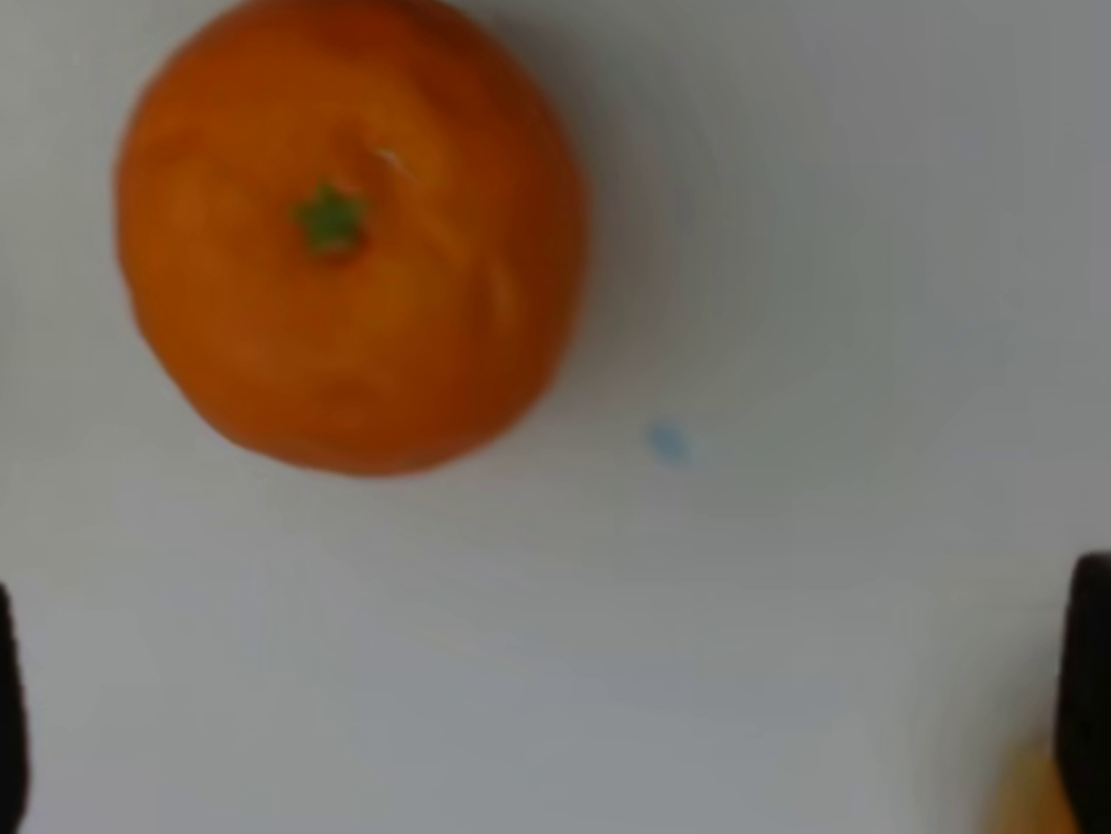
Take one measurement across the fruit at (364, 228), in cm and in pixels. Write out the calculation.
Physical size ≈ 7.0 cm
Opposite edges: (117, 228), (585, 228)
Apparent size = 585 - 117 = 468 px
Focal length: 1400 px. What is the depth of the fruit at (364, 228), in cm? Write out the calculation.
Distance = focal length * physical size / apparent size = 1400 * 7.0 / 468 = 20.9 cm
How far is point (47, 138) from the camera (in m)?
0.251
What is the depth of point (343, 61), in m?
0.198
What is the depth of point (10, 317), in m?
0.252
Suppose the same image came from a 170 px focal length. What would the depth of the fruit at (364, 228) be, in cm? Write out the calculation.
Distance = focal length * physical size / apparent size = 170 * 7.0 / 468 = 2.5 cm
